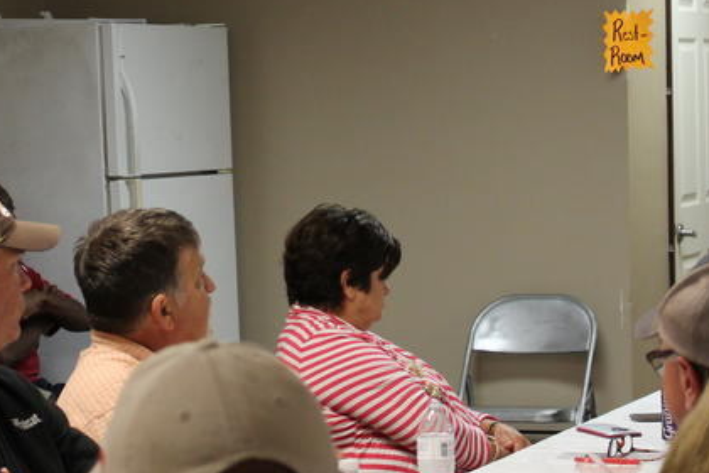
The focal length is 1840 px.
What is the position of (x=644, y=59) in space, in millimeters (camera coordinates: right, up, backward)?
(1122, 683, -7108)

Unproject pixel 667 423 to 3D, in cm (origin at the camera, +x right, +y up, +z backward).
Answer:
(71, -42, -425)

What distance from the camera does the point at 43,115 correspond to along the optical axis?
23.2 ft

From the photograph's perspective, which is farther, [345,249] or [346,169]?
[346,169]

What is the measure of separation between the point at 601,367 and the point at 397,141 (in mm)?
1225

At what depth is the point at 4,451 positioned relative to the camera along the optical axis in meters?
3.13

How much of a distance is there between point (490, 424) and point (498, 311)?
2.68 m

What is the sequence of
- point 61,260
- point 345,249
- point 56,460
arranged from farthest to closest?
1. point 61,260
2. point 345,249
3. point 56,460

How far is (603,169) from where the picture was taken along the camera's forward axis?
718 centimetres

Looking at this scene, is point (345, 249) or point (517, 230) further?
point (517, 230)

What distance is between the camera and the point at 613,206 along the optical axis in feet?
23.6

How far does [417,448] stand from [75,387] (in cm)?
68

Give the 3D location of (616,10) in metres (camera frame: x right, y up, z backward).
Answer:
(1.02, 0.87, -7.10)

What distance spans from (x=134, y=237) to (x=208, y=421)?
2177 mm

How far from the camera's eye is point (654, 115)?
7.44m

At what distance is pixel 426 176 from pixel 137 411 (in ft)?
19.9

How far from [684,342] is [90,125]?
467 centimetres

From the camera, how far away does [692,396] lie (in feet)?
8.52

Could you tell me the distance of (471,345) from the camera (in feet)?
24.1

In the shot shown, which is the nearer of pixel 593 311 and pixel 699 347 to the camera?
pixel 699 347

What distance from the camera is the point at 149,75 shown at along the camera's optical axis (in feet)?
23.5

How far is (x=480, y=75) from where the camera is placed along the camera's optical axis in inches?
291

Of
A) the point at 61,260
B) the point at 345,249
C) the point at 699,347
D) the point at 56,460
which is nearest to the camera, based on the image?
the point at 699,347
